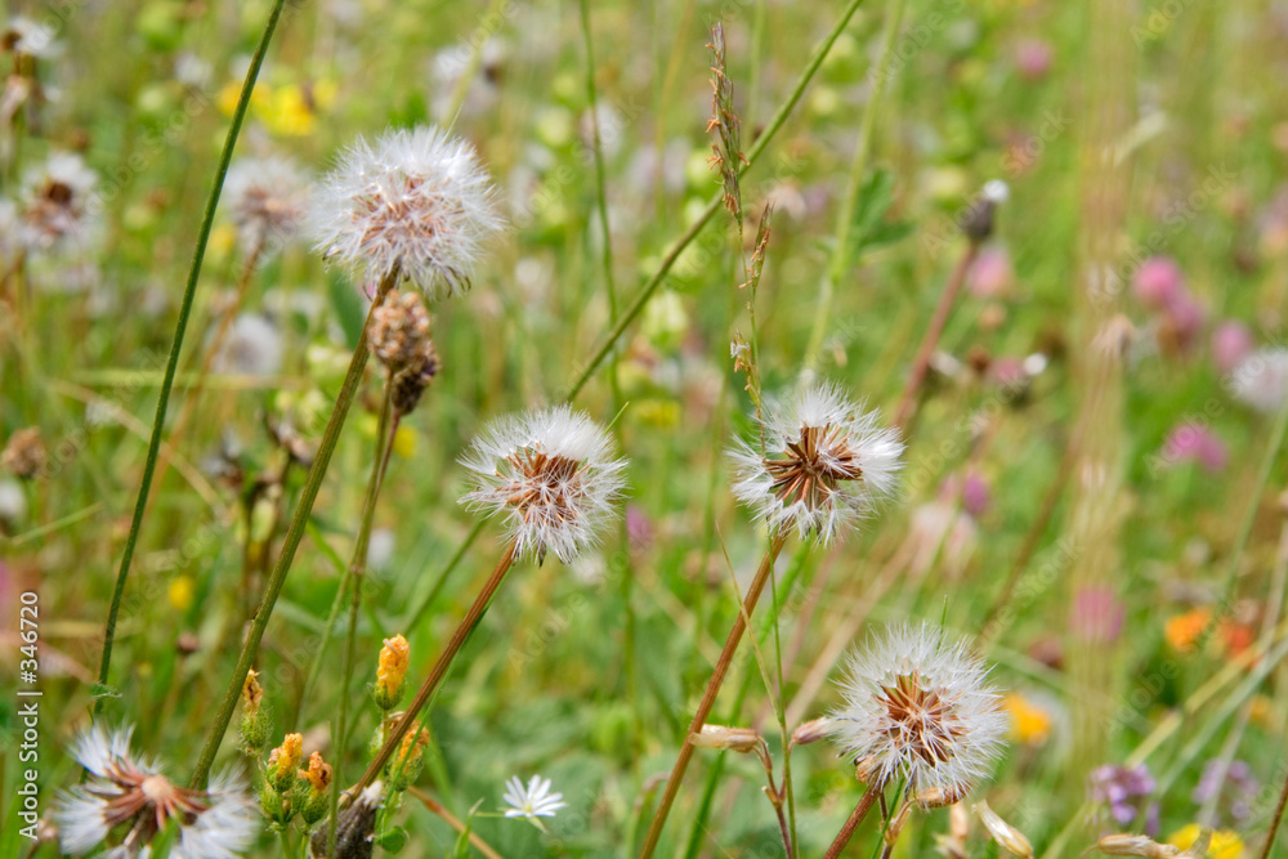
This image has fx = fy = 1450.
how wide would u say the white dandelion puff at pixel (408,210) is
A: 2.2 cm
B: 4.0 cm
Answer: B
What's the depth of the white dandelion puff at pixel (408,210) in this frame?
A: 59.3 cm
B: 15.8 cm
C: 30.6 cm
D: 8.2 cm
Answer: C
